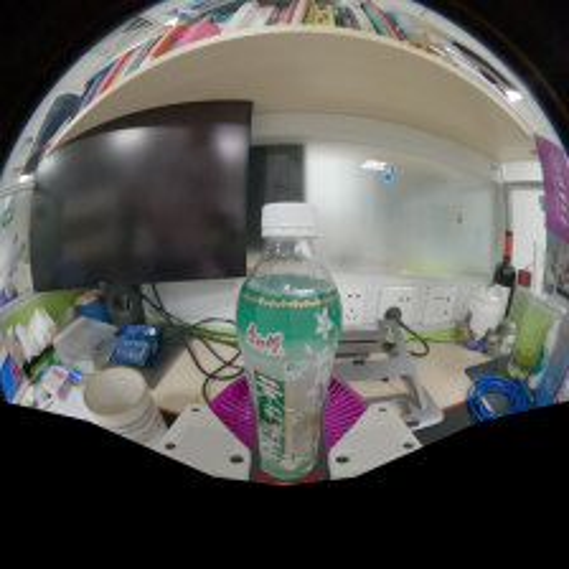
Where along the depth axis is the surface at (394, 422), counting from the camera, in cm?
From where the picture was taken, the surface at (394, 422) is about 7.6 centimeters away.
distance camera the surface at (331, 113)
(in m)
The distance from the camera to the surface at (331, 113) is 0.323 meters.
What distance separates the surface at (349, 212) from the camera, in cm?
From where the picture was taken, the surface at (349, 212) is about 40.2 centimeters away.
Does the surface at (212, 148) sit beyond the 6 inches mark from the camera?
Yes.
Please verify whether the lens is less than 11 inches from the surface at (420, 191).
No.
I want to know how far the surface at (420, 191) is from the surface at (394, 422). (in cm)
As the crow flies, the surface at (420, 191) to the surface at (394, 422) is 45.3 centimeters.
